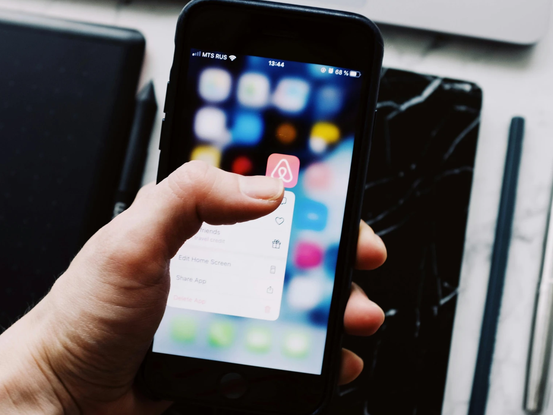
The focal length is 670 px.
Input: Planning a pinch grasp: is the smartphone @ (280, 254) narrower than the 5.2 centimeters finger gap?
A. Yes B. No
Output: B. No
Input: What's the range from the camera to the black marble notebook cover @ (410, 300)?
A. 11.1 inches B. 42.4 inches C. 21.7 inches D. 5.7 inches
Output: A. 11.1 inches
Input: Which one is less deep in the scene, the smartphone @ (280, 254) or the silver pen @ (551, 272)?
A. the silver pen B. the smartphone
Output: B. the smartphone
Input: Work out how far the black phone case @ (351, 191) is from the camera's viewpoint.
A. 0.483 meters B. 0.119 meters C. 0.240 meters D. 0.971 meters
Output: C. 0.240 meters
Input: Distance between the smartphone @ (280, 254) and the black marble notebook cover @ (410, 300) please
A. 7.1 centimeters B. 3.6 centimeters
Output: A. 7.1 centimeters
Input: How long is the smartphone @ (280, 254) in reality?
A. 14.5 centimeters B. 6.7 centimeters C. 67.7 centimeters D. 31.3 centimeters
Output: A. 14.5 centimeters
